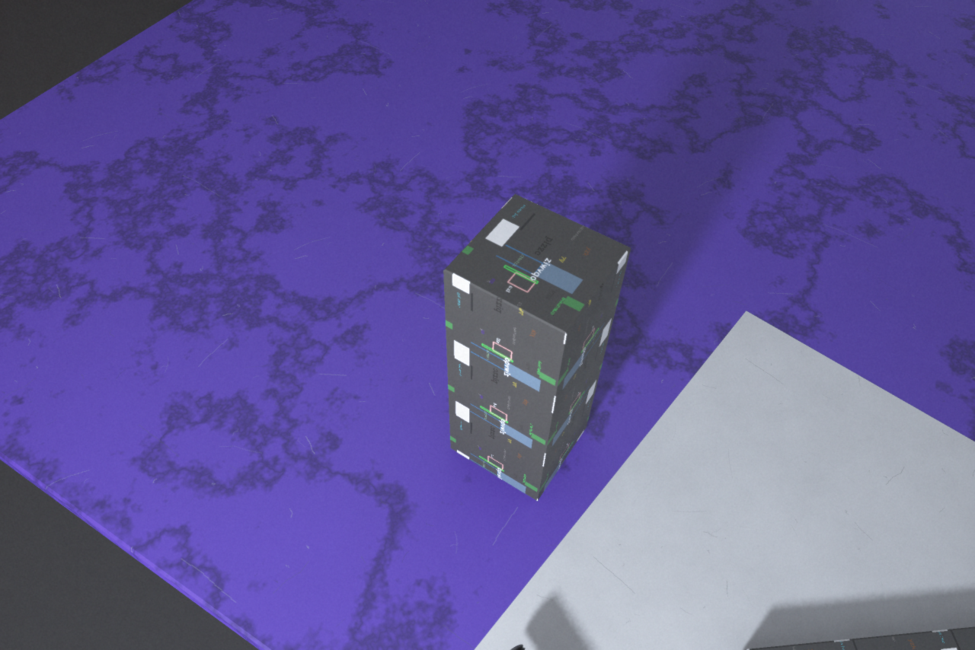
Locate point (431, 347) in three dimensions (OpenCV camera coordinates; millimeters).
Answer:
(-45, 18, 605)

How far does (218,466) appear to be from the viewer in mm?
539

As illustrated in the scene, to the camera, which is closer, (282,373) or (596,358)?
(596,358)

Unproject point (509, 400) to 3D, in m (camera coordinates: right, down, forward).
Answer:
(0.013, 0.045, 0.450)

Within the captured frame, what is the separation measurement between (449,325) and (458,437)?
0.126m

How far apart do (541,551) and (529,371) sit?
0.513ft

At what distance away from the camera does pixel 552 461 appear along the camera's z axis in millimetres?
506

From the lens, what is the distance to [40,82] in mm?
2177

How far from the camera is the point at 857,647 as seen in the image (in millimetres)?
453

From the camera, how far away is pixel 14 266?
2.124 ft

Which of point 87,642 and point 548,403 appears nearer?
point 548,403

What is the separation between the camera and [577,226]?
0.415m

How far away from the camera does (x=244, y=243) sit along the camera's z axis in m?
0.668

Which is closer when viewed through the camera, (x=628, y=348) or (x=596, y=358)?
(x=596, y=358)

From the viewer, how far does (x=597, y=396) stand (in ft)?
1.904

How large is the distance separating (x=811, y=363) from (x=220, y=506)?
45.7 cm

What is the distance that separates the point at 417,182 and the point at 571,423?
0.321m
